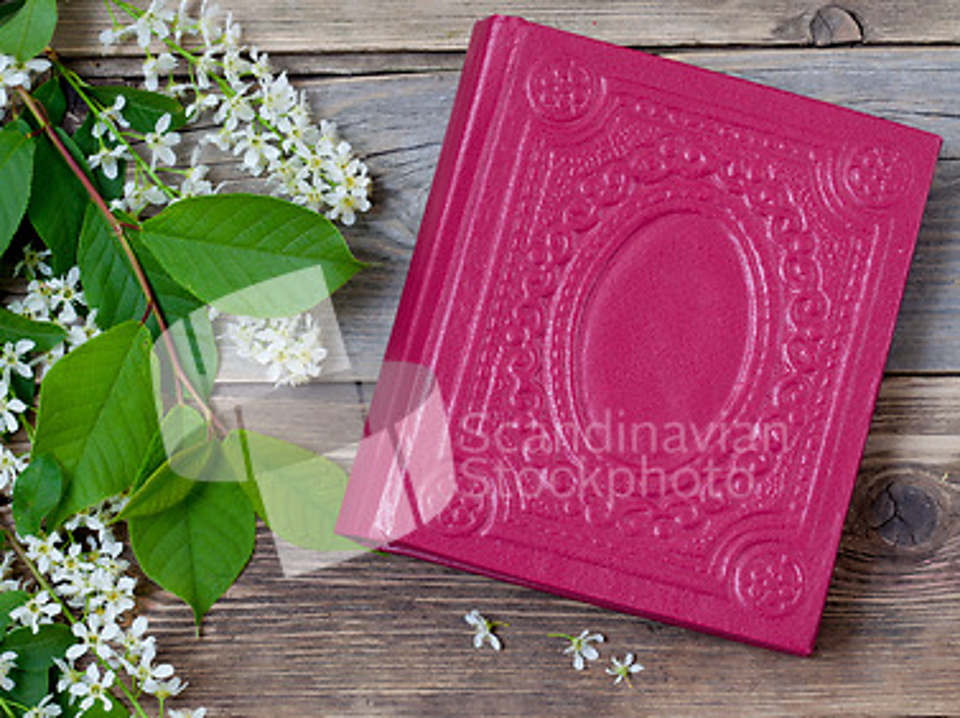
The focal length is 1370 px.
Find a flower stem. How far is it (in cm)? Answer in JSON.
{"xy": [126, 250], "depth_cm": 45.1}
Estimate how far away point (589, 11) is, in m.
0.483
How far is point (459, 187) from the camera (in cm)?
44.6
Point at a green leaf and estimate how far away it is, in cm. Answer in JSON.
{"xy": [250, 253], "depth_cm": 44.4}
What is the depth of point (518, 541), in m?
0.449
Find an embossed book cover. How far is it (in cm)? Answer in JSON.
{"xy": [640, 334], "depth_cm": 45.2}
